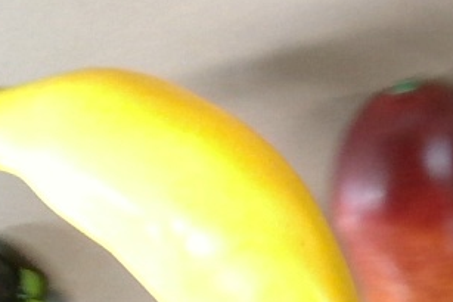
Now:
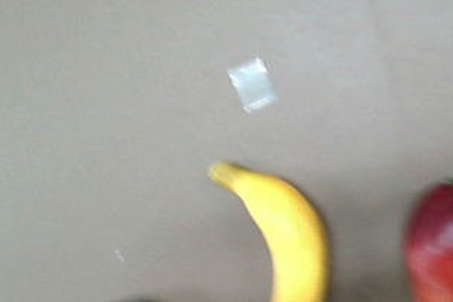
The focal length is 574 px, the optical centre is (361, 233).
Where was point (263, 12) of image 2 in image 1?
out of view
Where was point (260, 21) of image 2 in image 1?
out of view
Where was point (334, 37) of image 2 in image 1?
out of view
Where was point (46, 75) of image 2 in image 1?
out of view
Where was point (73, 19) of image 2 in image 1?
out of view
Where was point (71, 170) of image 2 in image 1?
out of view
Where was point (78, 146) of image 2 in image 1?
out of view
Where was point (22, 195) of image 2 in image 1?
out of view
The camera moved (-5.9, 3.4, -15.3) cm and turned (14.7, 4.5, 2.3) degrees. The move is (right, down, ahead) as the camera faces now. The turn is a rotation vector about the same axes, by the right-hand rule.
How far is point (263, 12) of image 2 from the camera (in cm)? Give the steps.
In image 1: out of view, so can't triangulate
Depth ≈ 38.3 cm
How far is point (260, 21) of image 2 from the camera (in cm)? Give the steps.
In image 1: out of view, so can't triangulate
Depth ≈ 38.5 cm
